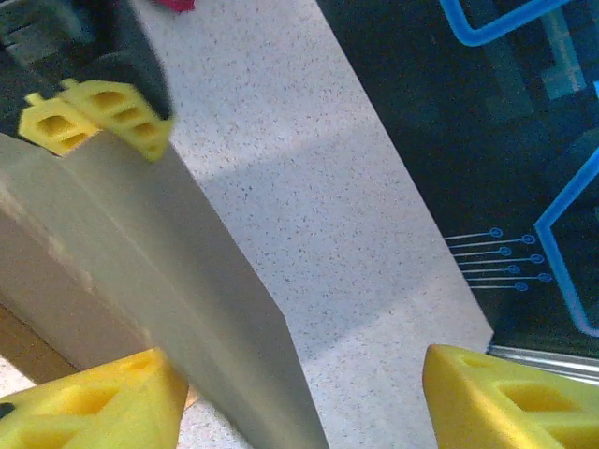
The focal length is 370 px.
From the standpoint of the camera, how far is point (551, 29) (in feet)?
1.202

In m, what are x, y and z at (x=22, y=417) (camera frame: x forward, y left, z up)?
(0.060, 0.046, -0.031)

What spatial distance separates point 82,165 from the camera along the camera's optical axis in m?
0.090

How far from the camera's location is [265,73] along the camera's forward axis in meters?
0.422

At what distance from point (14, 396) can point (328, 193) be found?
0.410m

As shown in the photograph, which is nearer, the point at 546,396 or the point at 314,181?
the point at 546,396

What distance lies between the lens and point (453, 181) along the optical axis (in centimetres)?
53.7

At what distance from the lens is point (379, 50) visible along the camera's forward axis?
480mm

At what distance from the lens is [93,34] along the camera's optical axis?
10.2 centimetres

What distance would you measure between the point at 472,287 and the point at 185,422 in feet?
1.716

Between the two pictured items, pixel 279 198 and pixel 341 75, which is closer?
pixel 279 198

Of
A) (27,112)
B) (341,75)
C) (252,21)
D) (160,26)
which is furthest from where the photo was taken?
(341,75)

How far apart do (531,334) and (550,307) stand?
3.29 inches

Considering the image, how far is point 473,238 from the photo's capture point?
0.580 meters

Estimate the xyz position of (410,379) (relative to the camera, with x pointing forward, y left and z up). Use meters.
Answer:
(0.521, -0.156, -0.216)

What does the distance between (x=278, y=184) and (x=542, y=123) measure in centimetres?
31.6

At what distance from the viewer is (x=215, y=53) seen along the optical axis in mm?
385
